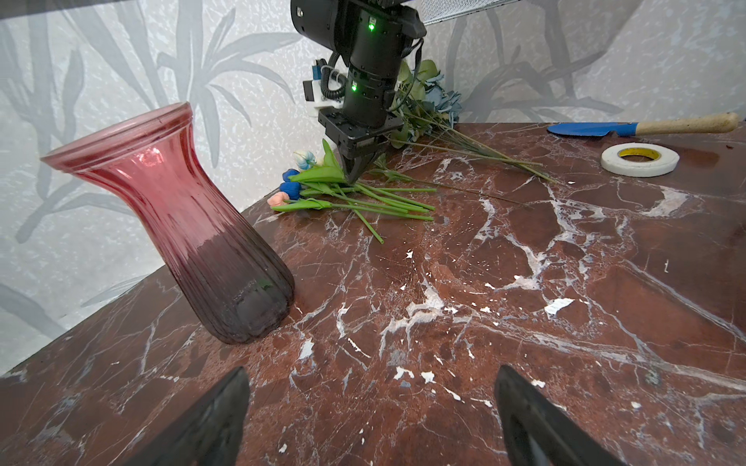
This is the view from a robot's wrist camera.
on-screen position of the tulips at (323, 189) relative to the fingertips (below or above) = above
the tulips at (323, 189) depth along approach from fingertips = 41.2 cm
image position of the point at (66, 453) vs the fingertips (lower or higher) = lower
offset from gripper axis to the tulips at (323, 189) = left by 8.5 cm; down by 6.6 cm
